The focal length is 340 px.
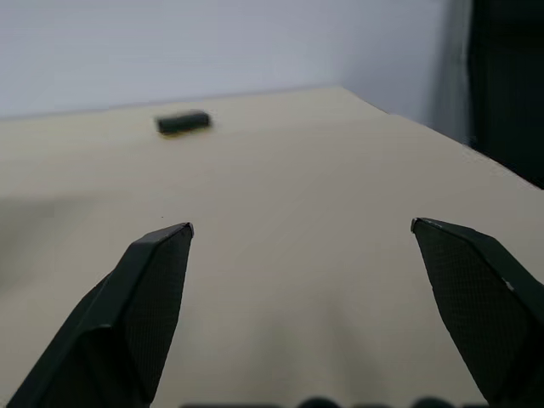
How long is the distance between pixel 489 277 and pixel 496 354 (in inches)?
0.60

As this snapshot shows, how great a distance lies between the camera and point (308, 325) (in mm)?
174

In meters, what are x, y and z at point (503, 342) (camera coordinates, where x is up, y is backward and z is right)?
(-0.027, -0.065, 0.046)

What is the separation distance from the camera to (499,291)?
2.63 inches

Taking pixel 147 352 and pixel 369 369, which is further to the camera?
pixel 369 369

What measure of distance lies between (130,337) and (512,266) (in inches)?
3.07

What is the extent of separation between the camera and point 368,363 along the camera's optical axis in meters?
0.153

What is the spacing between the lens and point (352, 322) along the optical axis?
0.567ft

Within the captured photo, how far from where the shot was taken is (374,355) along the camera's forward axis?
0.510 ft

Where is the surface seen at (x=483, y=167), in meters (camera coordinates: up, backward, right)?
(0.036, -0.329, 0.214)

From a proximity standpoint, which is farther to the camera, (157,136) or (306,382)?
(157,136)

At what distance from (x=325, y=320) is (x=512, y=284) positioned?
0.400 ft

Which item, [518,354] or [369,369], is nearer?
[518,354]

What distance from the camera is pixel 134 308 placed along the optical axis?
64 millimetres

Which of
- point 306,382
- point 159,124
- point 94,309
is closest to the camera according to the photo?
point 94,309

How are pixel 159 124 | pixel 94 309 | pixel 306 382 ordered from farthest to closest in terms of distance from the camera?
pixel 159 124, pixel 306 382, pixel 94 309

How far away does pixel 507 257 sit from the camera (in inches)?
2.82

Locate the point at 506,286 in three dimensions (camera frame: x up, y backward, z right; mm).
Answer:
(-16, -65, 47)

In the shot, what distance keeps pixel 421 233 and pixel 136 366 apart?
0.268 feet

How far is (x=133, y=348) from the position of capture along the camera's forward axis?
0.207 ft

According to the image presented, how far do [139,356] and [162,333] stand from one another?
0.49 inches

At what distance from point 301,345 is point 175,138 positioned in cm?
36.5

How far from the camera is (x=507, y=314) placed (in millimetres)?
64
